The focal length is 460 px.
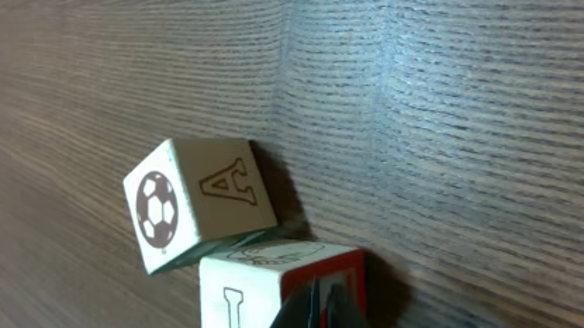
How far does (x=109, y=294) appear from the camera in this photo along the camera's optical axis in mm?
217

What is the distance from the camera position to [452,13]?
0.103 meters

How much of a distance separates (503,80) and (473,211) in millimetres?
30

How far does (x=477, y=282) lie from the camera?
101 mm

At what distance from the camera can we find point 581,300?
0.087m

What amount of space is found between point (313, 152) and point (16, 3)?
261 millimetres

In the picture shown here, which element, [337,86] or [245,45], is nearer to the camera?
[337,86]

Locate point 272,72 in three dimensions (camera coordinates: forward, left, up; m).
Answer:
(0.143, 0.006, 0.029)

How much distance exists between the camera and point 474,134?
100 mm

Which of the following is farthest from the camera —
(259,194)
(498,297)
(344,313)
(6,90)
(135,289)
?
(6,90)

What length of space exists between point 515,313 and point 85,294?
20.5cm

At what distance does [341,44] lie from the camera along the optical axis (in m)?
0.124

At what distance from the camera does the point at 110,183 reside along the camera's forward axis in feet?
0.702

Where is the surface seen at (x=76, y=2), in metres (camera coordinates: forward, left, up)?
(0.235, 0.109, 0.083)

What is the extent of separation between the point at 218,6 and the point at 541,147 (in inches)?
4.54

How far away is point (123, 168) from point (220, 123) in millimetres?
69

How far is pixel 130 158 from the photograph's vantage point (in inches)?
7.92

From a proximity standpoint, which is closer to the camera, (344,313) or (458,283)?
(344,313)

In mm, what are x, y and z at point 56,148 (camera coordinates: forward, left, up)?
(253, 126, 9)

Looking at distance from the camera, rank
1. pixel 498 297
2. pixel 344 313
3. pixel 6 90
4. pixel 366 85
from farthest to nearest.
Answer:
pixel 6 90 > pixel 366 85 > pixel 498 297 > pixel 344 313

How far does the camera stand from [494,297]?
0.325 feet

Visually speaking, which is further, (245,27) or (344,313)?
(245,27)

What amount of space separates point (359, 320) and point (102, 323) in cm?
18.2
